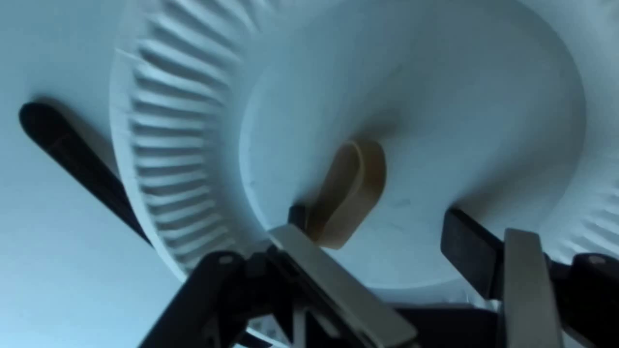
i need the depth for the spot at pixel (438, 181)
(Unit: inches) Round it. Looks like 6 in.
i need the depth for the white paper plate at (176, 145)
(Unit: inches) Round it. Looks like 5 in.
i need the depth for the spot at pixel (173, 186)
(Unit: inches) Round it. Looks like 6 in.
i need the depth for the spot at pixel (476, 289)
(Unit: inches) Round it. Looks like 5 in.
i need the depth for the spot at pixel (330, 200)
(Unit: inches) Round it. Looks like 5 in.
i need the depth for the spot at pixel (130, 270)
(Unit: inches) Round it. Looks like 7 in.
